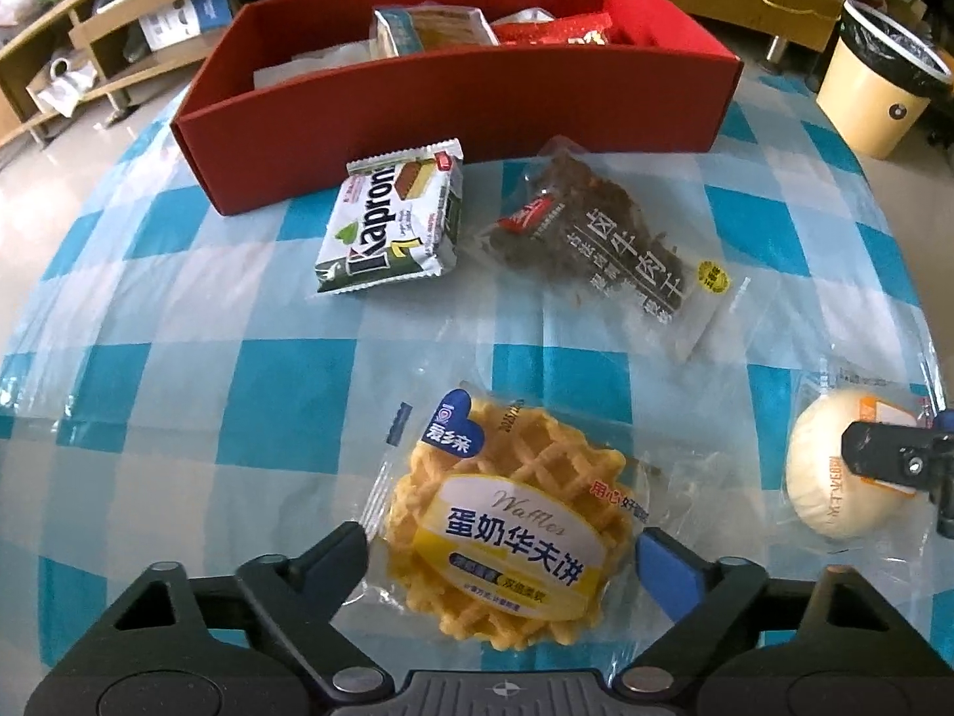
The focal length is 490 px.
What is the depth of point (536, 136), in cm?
21.9
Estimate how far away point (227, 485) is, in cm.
16.9
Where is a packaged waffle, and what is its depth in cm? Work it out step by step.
Position in the image: (507, 537)
Edge pixels: (481, 640), (555, 412)
Span in the image = sqrt((555 - 481)**2 + (640 - 412)**2) = 240 px
True span ~ 7.2 cm
Depth = focal length * true span / span in the image = 490 * 7.2 / 240 = 14.7 cm
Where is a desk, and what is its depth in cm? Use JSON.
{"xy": [179, 372], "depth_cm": 18.4}
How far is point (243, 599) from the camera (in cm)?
8.3
